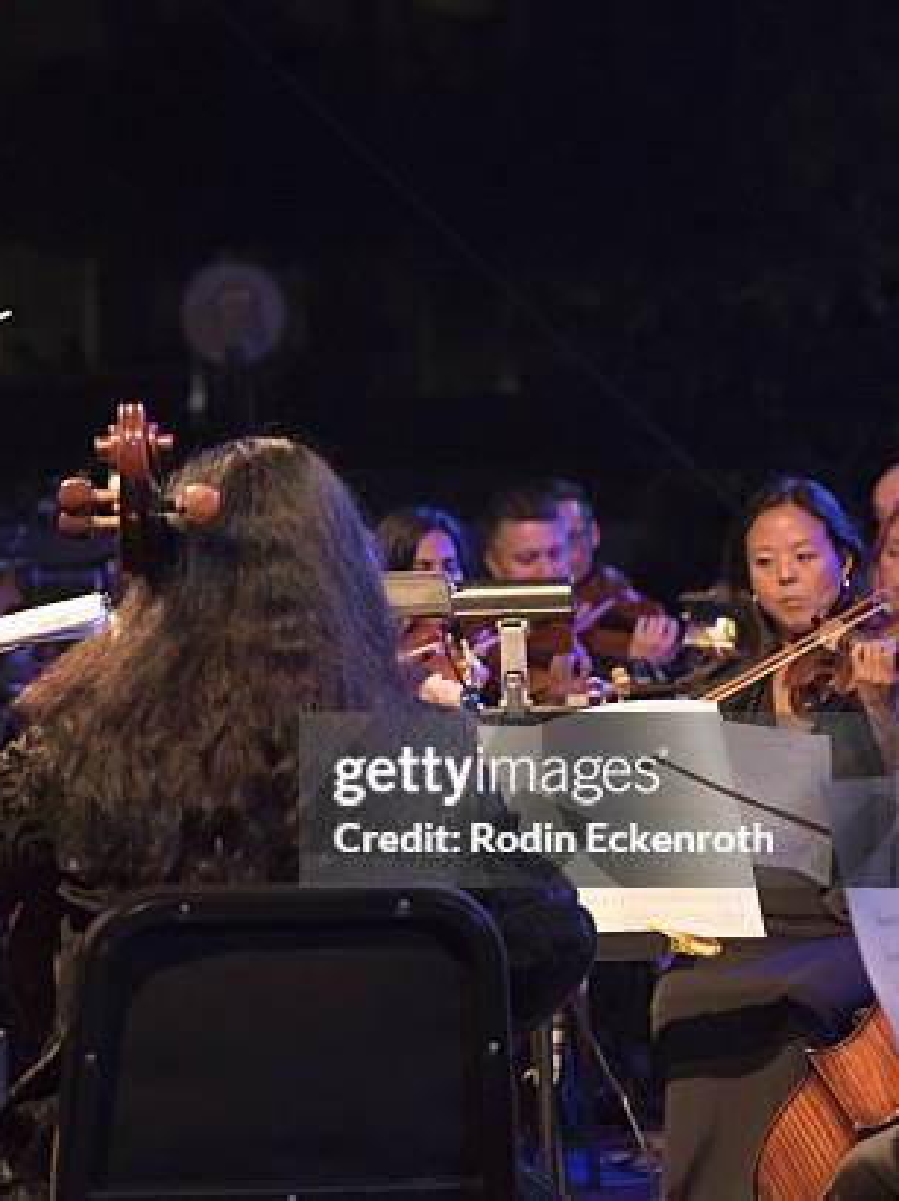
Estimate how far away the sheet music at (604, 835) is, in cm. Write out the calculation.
Opposite edges: (492, 785), (738, 785)
Real span: about 25.8 cm
Span in pixels = 738 - 492 = 246 px
Focal length: about 5300 px
Depth = focal length * real span / span in pixels = 5300 * 25.8 / 246 = 555.9 cm
